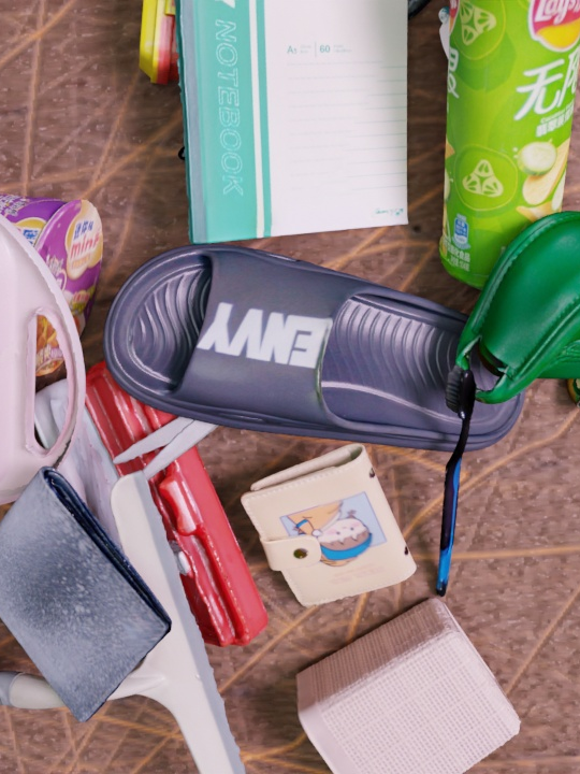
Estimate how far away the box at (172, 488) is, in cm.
62.7
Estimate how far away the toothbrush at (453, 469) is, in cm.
60.3
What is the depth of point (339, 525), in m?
0.615
